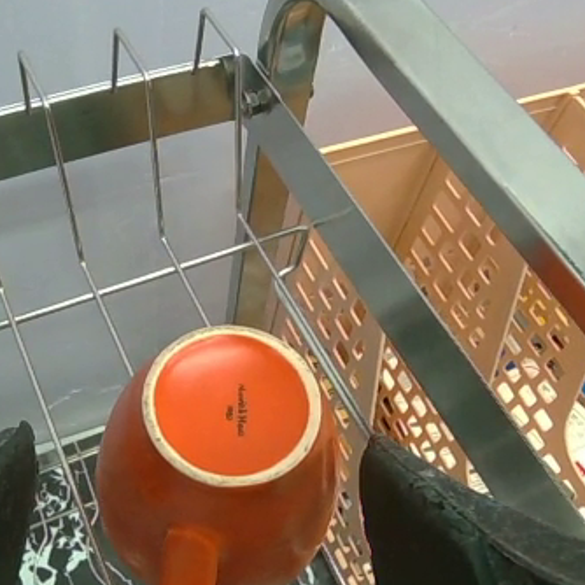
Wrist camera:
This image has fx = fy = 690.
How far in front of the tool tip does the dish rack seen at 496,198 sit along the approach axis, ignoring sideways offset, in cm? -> 5.6
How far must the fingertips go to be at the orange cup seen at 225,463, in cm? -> 1.0
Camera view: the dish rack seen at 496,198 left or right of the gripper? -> right
